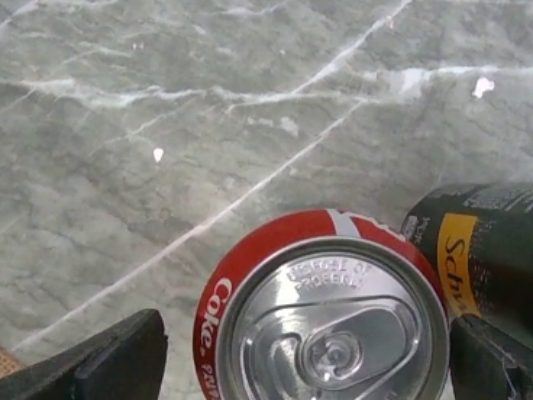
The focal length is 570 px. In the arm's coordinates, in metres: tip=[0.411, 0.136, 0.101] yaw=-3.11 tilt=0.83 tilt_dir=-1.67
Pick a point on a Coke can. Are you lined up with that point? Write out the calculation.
Coke can: at (322, 336)
Going straight down, the gripper lands at: (316, 318)
Offset right in the image ≈ -0.001 m
Offset up in the image ≈ 0.000 m
Image right, in the arm's axes = (cos(yaw), sin(yaw)) = (cos(-3.11), sin(-3.11)) = (-1.000, -0.032)
Image up, in the arm's axes = (-sin(yaw), cos(yaw)) = (0.032, -1.000)
Move = offset right × image right + offset up × image up = -0.001 × (-1.000, -0.032) + 0.000 × (0.032, -1.000) = (0.001, 0.000) m
Goal = tip + move = (0.411, 0.136) + (0.001, 0.000) = (0.412, 0.136) m
Length of the move = √(0.001² + 0.000²) = 0.001 m
Lined up (within 0.02 m)? 0.001 < 0.02, so yes
